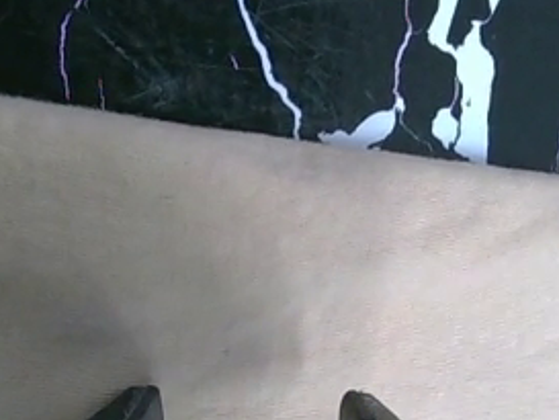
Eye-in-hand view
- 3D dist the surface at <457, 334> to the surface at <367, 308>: 3 centimeters
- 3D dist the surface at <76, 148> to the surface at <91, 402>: 5 centimeters
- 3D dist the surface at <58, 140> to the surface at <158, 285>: 3 centimeters
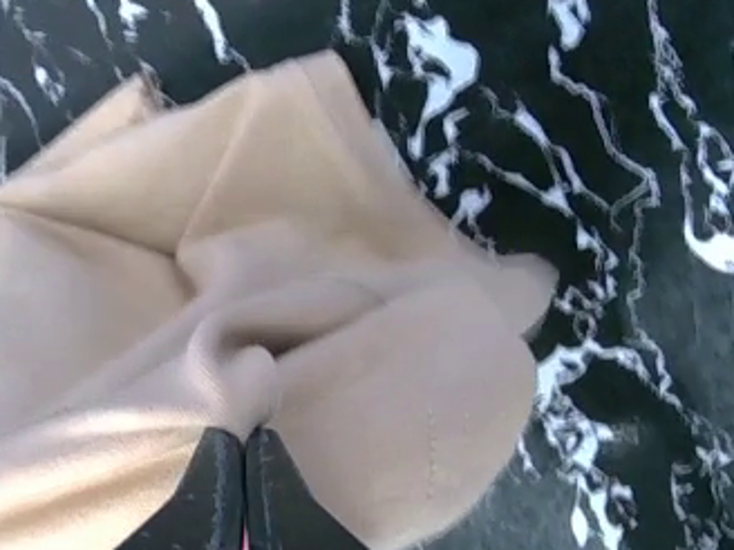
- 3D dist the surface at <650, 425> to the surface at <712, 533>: 5 centimeters
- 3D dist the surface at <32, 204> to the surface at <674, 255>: 28 centimeters
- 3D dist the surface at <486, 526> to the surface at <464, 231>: 13 centimeters
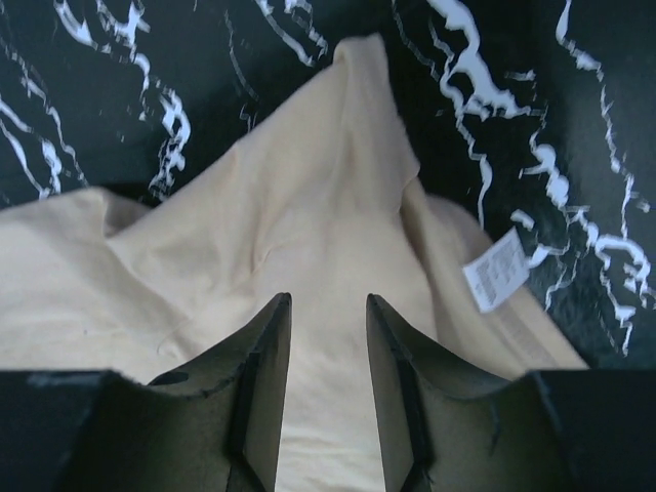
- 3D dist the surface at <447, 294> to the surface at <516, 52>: 11 centimeters
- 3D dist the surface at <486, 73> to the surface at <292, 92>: 9 centimeters
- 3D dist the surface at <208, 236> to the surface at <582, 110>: 20 centimeters
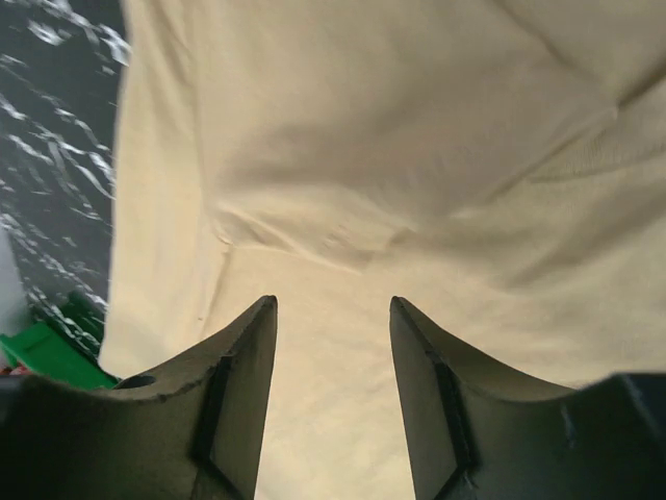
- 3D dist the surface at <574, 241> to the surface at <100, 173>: 33 centimeters
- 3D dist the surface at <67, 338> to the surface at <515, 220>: 69 centimeters
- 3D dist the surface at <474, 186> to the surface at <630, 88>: 6 centimeters
